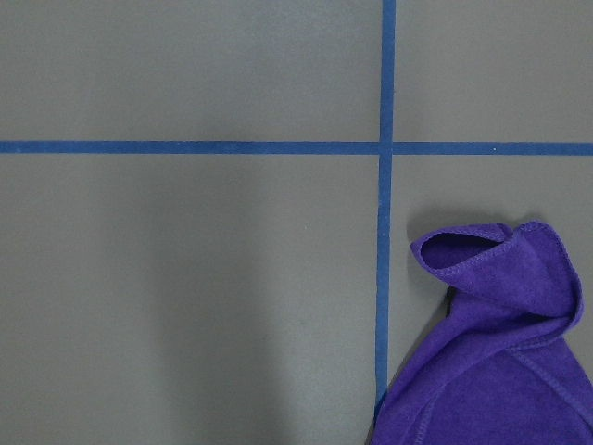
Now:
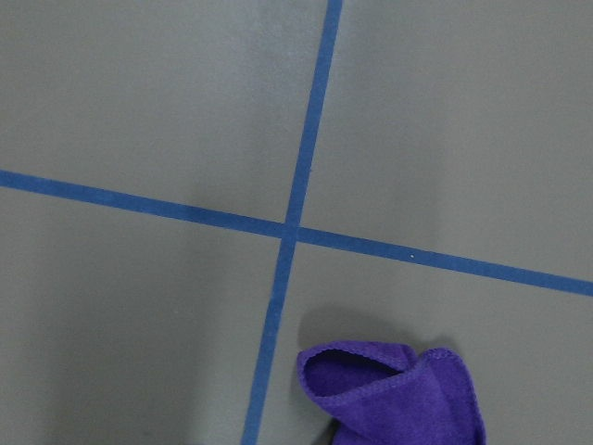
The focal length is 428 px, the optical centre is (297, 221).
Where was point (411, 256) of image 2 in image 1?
[494, 148]
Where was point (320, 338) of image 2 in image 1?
[425, 231]
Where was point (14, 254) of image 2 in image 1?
[174, 205]
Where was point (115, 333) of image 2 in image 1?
[262, 252]
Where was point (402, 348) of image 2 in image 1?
[498, 225]
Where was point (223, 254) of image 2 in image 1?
[334, 176]
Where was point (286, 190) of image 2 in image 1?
[376, 113]
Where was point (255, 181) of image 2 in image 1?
[348, 110]
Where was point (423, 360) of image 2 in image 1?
[518, 232]
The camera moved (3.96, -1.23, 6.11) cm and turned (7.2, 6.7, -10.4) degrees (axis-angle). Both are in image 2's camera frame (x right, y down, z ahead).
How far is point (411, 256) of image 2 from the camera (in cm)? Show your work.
In image 1: (494, 148)
Lens distortion: small
Corrected for the turn = (494, 148) rotated by (-7.2, -6.7, 10.4) degrees = (440, 235)
Parallax in x = 440 - 411 = 29 px
Pixels from centre = 440 - 297 = 143 px
Depth = (focal length * move right - pixels from centre * move ahead) / parallax = (428 * 3.96 - 143 * 6.11) / 29 = (1694.88 - 873.73) / 29 = 821.15 / 29 = 28.3 cm
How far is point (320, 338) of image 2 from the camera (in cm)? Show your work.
In image 1: (425, 231)
Lens distortion: small
Corrected for the turn = (425, 231) rotated by (-7.2, -6.7, 10.4) degrees = (365, 302)
Parallax in x = 365 - 320 = 45 px
Pixels from centre = 365 - 297 = 68 px
Depth = (focal length * move right - pixels from centre * move ahead) / parallax = (428 * 3.96 - 68 * 6.11) / 45 = (1694.88 - 415.48) / 45 = 1279.4 / 45 = 28.4 cm
